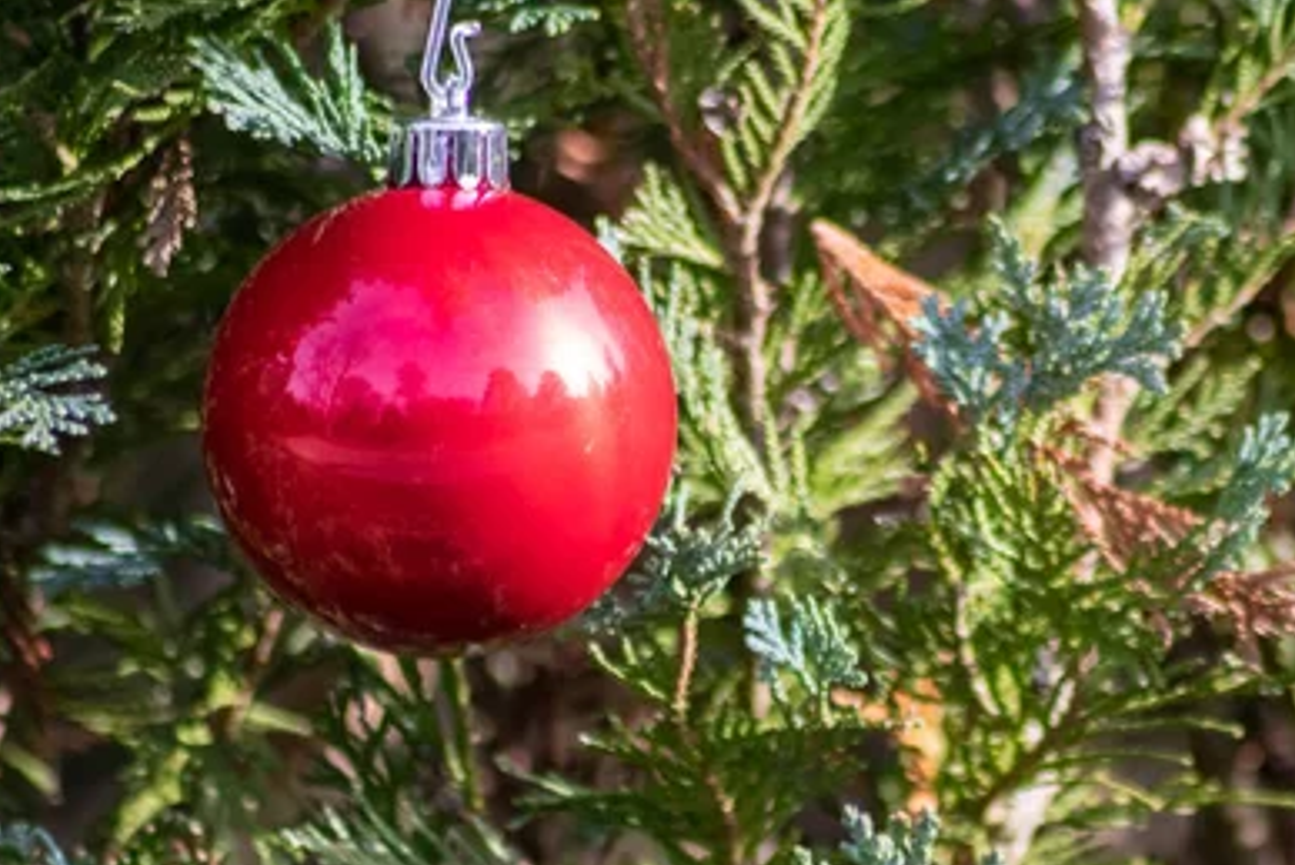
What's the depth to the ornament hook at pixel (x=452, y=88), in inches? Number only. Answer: 18.7
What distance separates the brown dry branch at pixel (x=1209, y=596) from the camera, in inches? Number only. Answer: 20.4
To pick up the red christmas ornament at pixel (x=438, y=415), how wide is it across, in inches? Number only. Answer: 2.3
